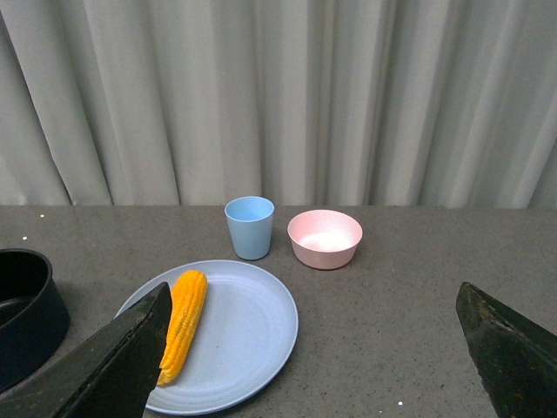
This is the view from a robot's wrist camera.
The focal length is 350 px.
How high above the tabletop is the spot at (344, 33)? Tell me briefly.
Its height is 31.5 centimeters.

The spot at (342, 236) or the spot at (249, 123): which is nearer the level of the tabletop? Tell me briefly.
The spot at (342, 236) is lower.

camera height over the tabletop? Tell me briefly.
The camera is at 34.8 centimeters.

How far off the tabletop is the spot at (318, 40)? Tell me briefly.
It's 30.6 centimeters up.

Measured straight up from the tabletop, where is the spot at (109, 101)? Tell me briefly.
Its height is 21.8 centimeters.

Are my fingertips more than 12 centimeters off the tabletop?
Yes

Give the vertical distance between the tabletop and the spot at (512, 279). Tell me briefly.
Its height is 0.0 centimeters.

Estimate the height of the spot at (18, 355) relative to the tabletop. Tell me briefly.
Its height is 3.3 centimeters.

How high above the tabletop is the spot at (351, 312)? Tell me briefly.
Its height is 0.0 centimeters.

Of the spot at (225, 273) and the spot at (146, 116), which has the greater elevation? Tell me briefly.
The spot at (146, 116) is higher.

